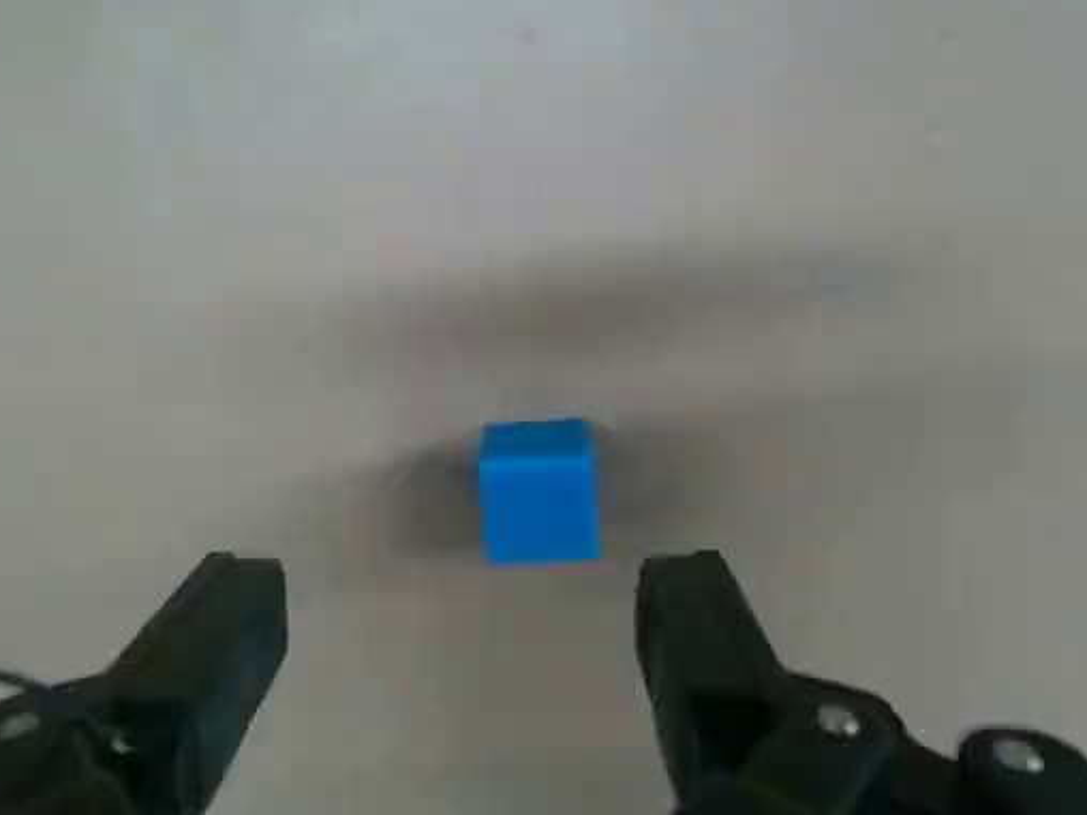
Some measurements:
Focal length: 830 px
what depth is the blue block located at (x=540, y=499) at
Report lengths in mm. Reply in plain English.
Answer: The z-distance from the camera to the blue block located at (x=540, y=499) is 250 millimeters.
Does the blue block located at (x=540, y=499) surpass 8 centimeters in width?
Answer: no
